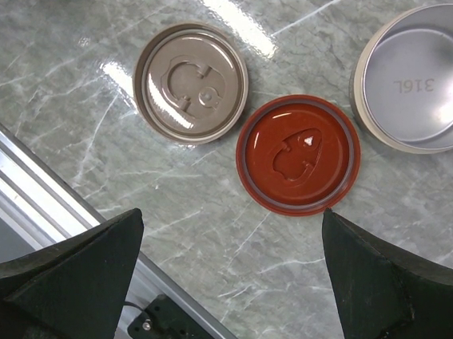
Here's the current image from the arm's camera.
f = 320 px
Measured from the fingertips, the red lid at (298, 144) is 18.0 cm away.
The Euclidean distance from the gripper fingertips to the grey-brown lid at (190, 80) is 20.9 cm.
Along where the gripper points, the separation between its tips and the steel round container at (421, 88) is 16.3 cm.
